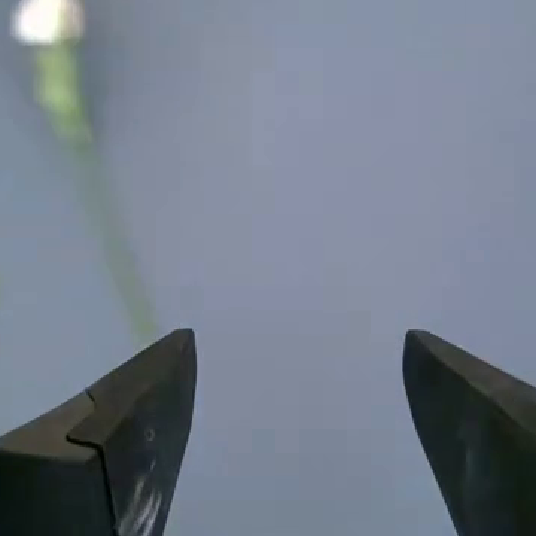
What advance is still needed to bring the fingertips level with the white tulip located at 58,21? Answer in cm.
I'd say 33.2 centimeters.

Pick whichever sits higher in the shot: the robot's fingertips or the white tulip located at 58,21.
The white tulip located at 58,21 is higher in the shot.

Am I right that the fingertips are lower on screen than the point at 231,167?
Yes.

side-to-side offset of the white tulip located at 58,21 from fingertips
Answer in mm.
Looks like 172 millimeters to the left.

